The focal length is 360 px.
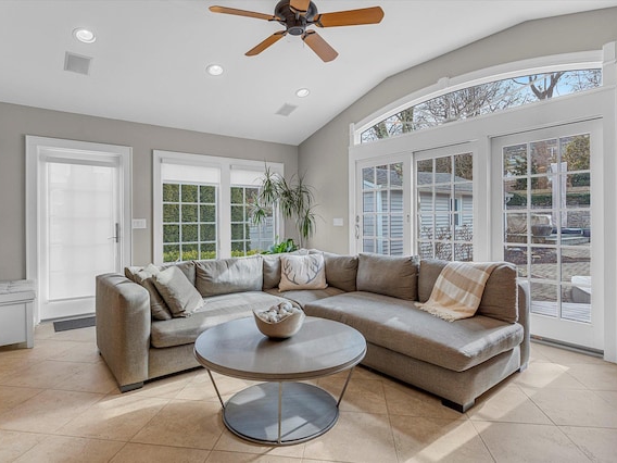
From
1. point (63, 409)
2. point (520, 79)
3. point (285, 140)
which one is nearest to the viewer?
point (63, 409)

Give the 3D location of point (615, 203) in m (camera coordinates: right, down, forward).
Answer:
(2.44, -0.22, 2.93)

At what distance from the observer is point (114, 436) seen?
1948 millimetres

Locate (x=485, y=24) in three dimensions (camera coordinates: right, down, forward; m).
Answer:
(1.66, -1.95, 3.45)

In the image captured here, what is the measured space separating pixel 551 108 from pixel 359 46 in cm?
189

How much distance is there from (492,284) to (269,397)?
1.81m

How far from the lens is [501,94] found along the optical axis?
3736 mm

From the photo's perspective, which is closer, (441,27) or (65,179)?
(441,27)

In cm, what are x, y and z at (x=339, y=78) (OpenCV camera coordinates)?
(37, -183, 434)

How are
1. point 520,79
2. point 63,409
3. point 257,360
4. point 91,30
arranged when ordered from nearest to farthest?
point 257,360 < point 63,409 < point 91,30 < point 520,79

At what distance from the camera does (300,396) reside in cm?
235

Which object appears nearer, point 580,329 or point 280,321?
point 280,321

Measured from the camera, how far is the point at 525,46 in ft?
11.2

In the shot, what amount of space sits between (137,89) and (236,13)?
6.70 feet

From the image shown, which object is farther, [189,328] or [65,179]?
[65,179]

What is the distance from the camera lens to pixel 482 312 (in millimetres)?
2768

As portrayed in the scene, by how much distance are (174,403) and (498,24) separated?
4221 millimetres

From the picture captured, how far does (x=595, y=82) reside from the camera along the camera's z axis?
3.16m

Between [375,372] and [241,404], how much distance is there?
110 cm

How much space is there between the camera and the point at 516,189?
11.8 feet

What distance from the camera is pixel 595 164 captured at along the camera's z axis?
10.2 feet

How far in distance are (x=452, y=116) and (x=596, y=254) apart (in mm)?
1941

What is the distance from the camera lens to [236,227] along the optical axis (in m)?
5.41
